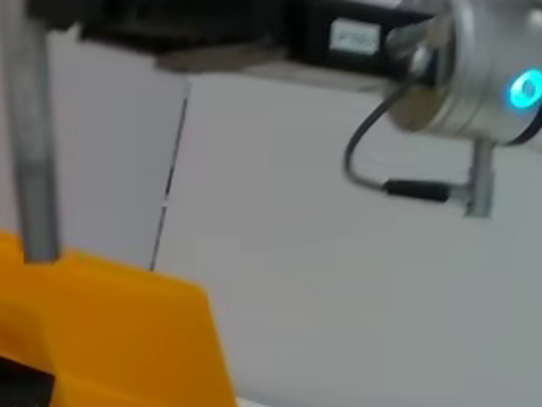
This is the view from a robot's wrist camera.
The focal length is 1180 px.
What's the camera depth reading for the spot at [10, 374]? Roughly 16.1 inches.
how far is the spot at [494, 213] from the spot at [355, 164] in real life About 4.2 inches, straight-line.
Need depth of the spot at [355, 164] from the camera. Somewhere near 34.1 inches.
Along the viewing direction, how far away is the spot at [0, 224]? Estimated at 29.3 inches.
